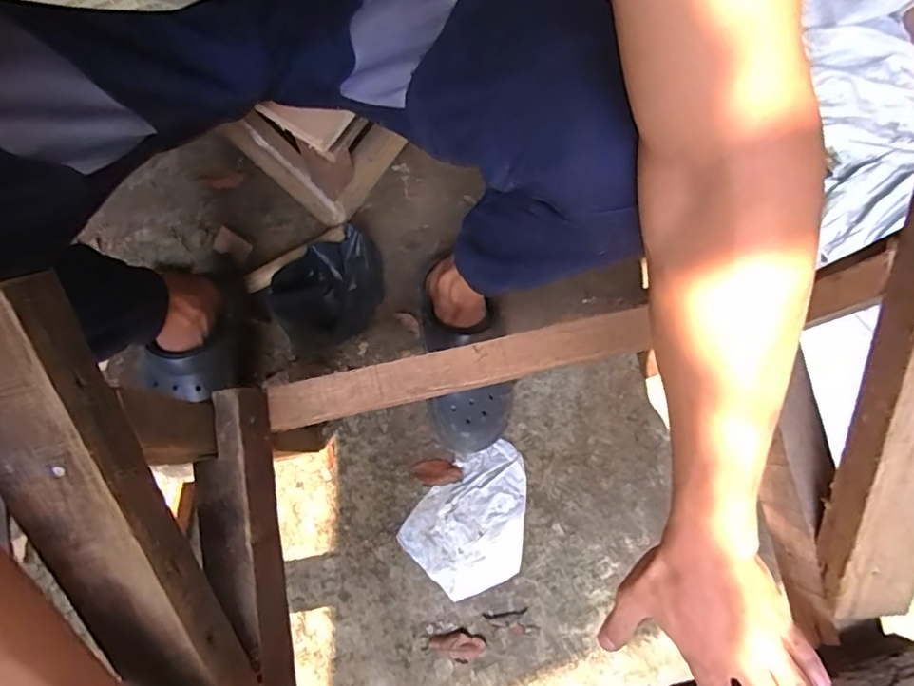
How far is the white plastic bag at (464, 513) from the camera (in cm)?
73.1
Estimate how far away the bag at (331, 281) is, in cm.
75.5
